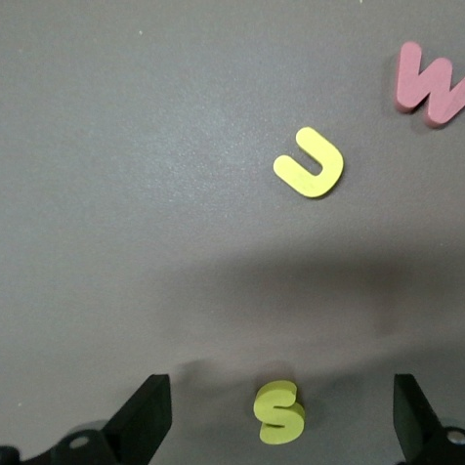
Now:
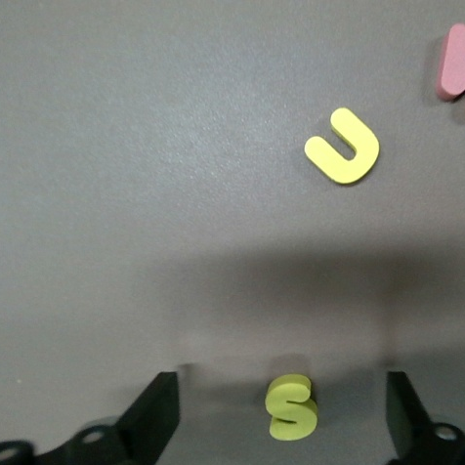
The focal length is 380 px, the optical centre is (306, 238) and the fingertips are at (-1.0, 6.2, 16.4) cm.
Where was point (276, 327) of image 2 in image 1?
[261, 336]
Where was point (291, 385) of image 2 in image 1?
[277, 390]
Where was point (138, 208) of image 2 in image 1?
[122, 233]
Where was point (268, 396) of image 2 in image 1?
[256, 402]
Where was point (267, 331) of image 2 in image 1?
[252, 340]
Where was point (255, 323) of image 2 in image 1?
[240, 334]
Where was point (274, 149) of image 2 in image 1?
[246, 170]
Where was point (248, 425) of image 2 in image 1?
[239, 430]
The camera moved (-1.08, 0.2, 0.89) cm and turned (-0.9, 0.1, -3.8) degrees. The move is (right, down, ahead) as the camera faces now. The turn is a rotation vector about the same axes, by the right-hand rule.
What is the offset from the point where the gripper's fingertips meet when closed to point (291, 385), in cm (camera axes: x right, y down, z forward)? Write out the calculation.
Match in image 1: (277, 390)
Lens distortion: small
With the camera's turn undone = (277, 390) rotated by (0.9, -0.1, 3.8) degrees = (267, 381)
Parallax in x = 267 - 291 = -24 px
Pixels from centre = 267 - 306 = -39 px
Depth = (focal length * move right - pixels from centre * move ahead) / parallax = (380 * (-1.08) - (-39) * 0.89) / (-24) = (-410.4 - (-34.71)) / (-24) = -375.69 / (-24) = 15.7 cm
Right of the camera = (x - centre x) * depth / focal length = (291 - 306) * 15.7 / 380 = -0.6 cm
Down from the camera = (y - centre y) * depth / focal length = (385 - 238) * 15.7 / 380 = 6.1 cm
From the fingertips = (right, down, depth) - fingertips = (-0.6, 6.1, 15.7) - (-1.0, 6.2, 16.4) = (0.4, -0.1, -0.7) cm
Would the fingertips close on that exact spot? yes
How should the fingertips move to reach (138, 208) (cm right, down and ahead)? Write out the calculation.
Match in image 1: (122, 233)
Lens distortion: small
With the camera's turn undone = (122, 233) rotated by (0.9, -0.1, 3.8) degrees = (122, 215)
Parallax in x = 122 - 138 = -16 px
Pixels from centre = 122 - 306 = -184 px
Depth = (focal length * move right - pixels from centre * move ahead) / parallax = (380 * (-1.08) - (-184) * 0.89) / (-16) = (-410.4 - (-163.76)) / (-16) = -246.64 / (-16) = 15.4 cm
Right of the camera = (x - centre x) * depth / focal length = (138 - 306) * 15.4 / 380 = -6.8 cm
Down from the camera = (y - centre y) * depth / focal length = (208 - 238) * 15.4 / 380 = -1.2 cm
From the fingertips = (right, down, depth) - fingertips = (-6.8, -1.2, 15.4) - (-1.0, 6.2, 16.4) = (-5.8, -7.4, -1.0) cm
Would the fingertips close on that exact spot? no
